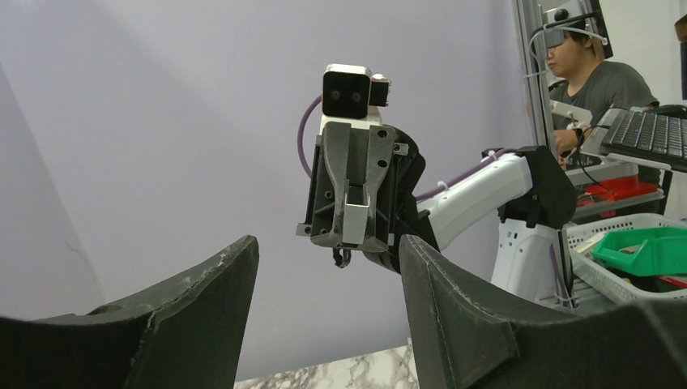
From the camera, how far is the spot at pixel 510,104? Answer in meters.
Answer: 0.739 m.
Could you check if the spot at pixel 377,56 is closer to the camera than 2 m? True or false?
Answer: True.
